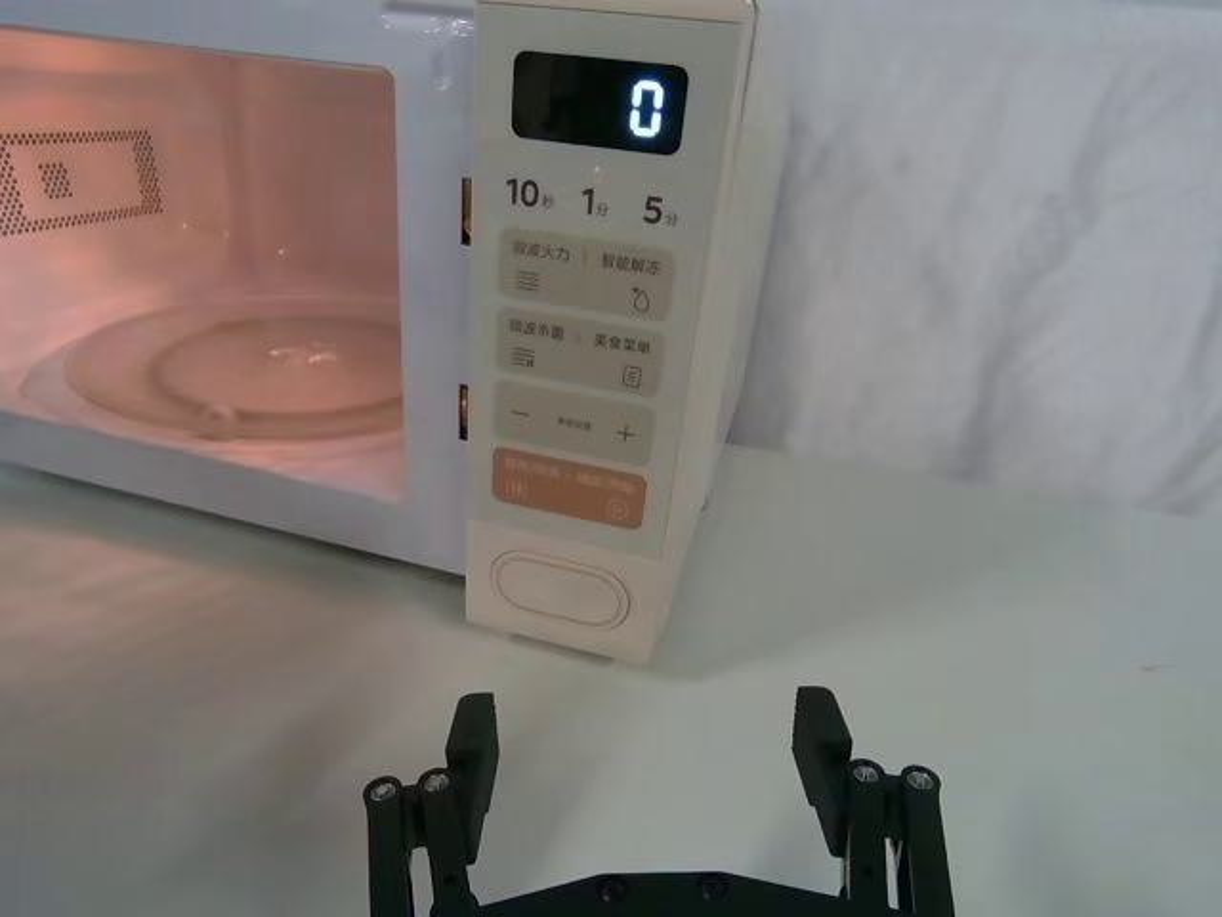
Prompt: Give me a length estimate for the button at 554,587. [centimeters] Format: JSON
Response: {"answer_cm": 5.6}

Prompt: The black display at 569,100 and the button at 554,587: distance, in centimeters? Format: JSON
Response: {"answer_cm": 17.4}

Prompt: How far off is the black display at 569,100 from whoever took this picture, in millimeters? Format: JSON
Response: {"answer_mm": 221}

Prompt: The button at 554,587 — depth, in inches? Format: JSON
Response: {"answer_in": 11.7}

